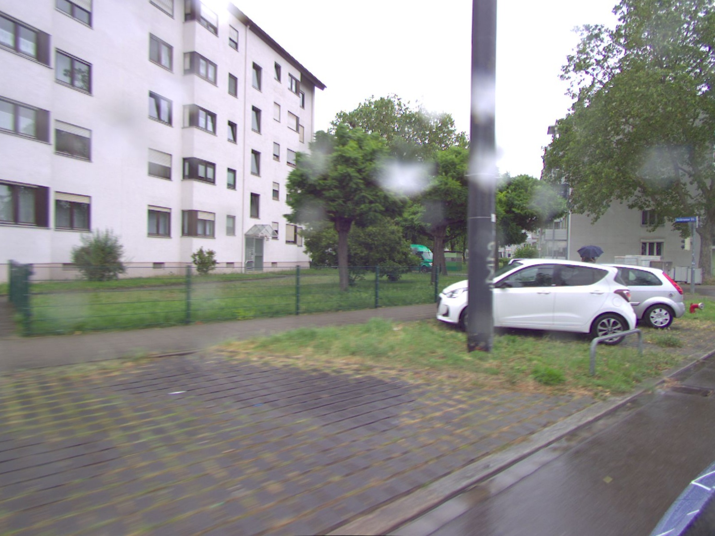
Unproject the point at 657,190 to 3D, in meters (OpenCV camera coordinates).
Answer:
(22.69, -5.63, 33.95)

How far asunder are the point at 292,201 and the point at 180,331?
20.0 ft

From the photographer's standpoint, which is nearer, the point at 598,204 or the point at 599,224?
the point at 598,204

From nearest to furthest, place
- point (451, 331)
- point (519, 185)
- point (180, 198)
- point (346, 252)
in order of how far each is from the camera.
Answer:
1. point (451, 331)
2. point (346, 252)
3. point (519, 185)
4. point (180, 198)

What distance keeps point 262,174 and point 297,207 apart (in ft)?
58.9

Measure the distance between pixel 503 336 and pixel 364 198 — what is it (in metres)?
5.46

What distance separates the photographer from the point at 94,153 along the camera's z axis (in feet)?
62.2

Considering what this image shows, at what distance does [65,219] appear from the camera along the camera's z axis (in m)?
18.4

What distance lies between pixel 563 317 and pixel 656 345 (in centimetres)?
158

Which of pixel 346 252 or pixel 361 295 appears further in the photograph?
pixel 346 252

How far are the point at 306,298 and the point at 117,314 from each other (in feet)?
16.6

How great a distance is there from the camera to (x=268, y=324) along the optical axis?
8477 mm

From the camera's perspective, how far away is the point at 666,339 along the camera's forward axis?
333 inches

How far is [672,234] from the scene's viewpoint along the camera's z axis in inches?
1521

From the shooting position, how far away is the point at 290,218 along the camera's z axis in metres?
13.5

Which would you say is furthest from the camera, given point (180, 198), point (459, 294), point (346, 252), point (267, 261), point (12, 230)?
point (267, 261)

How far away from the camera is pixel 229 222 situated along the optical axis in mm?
26885

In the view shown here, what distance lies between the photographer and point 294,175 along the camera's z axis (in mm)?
11457

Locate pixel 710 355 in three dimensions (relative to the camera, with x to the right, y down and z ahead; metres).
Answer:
(5.93, 1.41, 7.60)

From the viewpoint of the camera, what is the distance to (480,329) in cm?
682

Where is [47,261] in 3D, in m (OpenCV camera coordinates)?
(-11.60, -0.23, 16.37)

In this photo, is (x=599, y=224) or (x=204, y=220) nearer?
(x=204, y=220)

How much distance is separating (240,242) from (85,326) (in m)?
20.5
